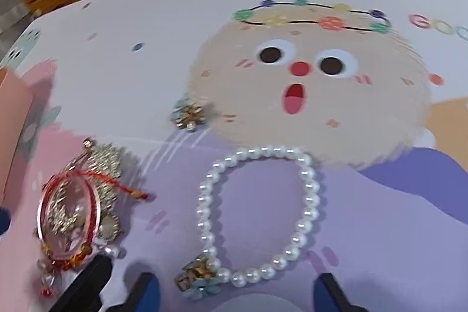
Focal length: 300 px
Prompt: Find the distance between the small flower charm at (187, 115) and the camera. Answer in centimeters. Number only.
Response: 19.2

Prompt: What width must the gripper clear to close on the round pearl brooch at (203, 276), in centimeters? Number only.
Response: 6.2

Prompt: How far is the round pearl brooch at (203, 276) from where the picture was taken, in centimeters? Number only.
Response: 15.3

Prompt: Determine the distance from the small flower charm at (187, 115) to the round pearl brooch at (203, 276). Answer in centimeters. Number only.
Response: 10.3

